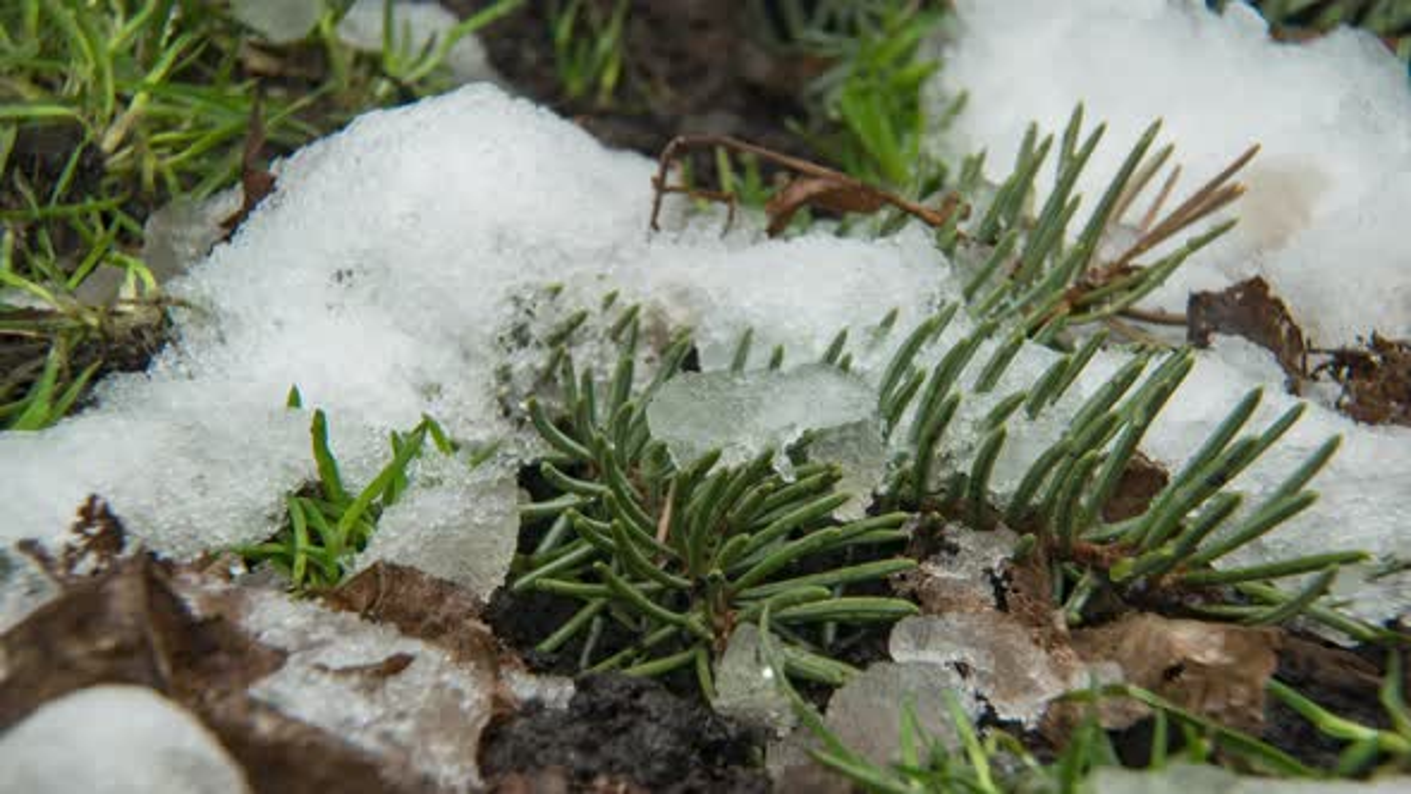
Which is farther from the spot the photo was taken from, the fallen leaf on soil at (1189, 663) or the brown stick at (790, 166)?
The more distant is the brown stick.
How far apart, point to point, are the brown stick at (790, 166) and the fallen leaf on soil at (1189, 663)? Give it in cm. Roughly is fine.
My estimate is 9cm.
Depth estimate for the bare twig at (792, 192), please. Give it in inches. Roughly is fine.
I'd estimate 9in.
